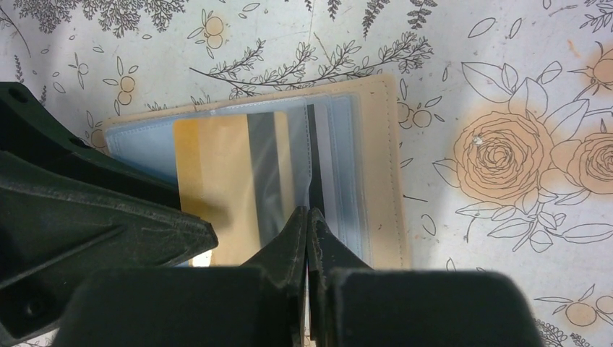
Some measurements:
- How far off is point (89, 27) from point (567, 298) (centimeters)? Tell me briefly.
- Just about 28.3 cm.
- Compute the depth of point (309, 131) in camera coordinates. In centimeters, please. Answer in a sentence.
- I'd say 14.7 cm.
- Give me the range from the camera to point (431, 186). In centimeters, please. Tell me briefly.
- Estimated at 14.6 cm.
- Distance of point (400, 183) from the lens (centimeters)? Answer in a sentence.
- It's about 14.8 cm away.
